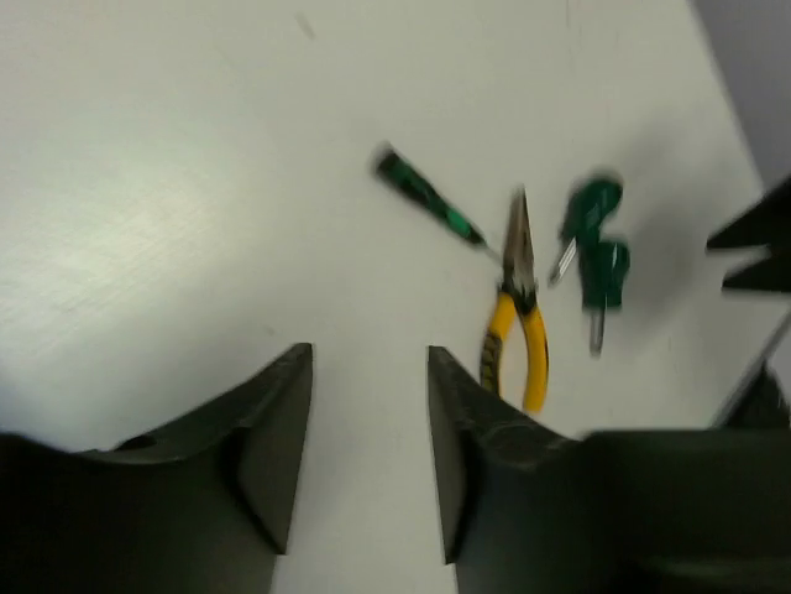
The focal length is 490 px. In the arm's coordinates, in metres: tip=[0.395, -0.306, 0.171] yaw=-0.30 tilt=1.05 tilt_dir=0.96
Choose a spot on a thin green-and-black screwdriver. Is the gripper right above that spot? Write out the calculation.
Thin green-and-black screwdriver: at (393, 170)
Spot straight below the gripper: (254, 349)
Gap right in the picture: about 0.083 m
Gap up in the picture: about 0.116 m
Picture right, in the arm's axes = (cos(yaw), sin(yaw)) = (cos(-0.30), sin(-0.30)) = (0.955, -0.296)
Picture up, in the arm's axes = (-sin(yaw), cos(yaw)) = (0.296, 0.955)
Move = gap right * picture right + gap up * picture up = 0.083 * (0.955, -0.296) + 0.116 * (0.296, 0.955) = (0.114, 0.086) m
Target = tip + move = (0.395, -0.306) + (0.114, 0.086) = (0.509, -0.220) m
Length of the move = sqrt(0.114^2 + 0.086^2) = 0.143 m
Lined up (within 0.02 m)? 0.143 >= 0.02, so no
